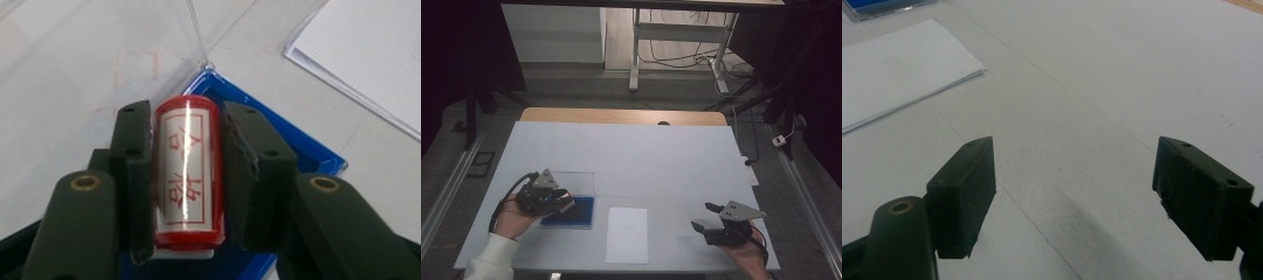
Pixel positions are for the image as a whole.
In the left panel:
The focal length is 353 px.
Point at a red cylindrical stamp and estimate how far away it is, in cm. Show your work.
Location: (187, 172)
Opposite edges: (188, 96), (188, 253)
Apparent span = 253 - 96 = 157 px
Physical span ≈ 4.8 cm
Distance from the camera = focal length * physical span / apparent span = 353 * 4.8 / 157 = 10.8 cm
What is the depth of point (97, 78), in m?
0.200
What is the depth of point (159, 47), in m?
0.206
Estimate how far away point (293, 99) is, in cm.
19.2
